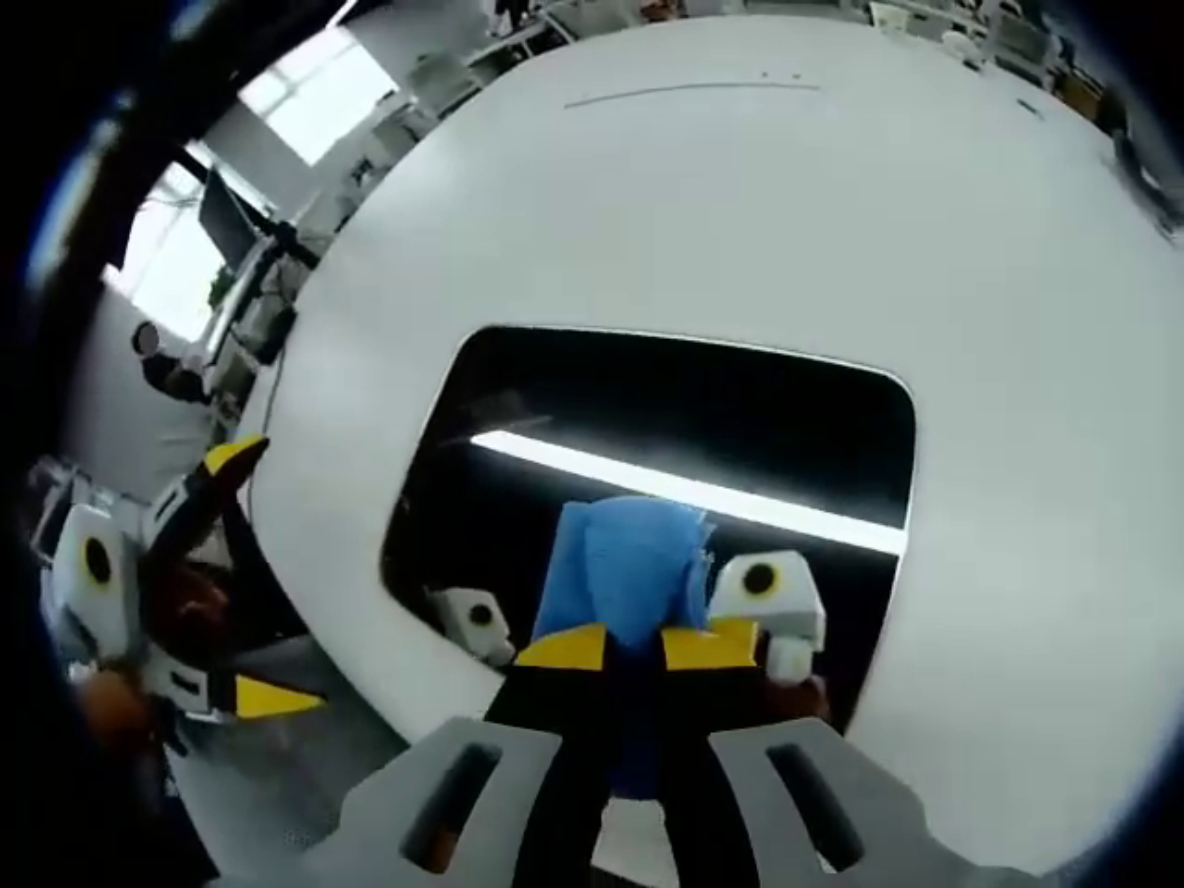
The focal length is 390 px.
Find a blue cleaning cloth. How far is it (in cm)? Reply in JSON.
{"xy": [631, 563], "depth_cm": 10.6}
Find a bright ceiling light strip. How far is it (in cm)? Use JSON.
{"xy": [737, 504], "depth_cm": 13.3}
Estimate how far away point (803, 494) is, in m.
0.12
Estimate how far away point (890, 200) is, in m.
0.15
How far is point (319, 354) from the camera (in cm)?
32.3
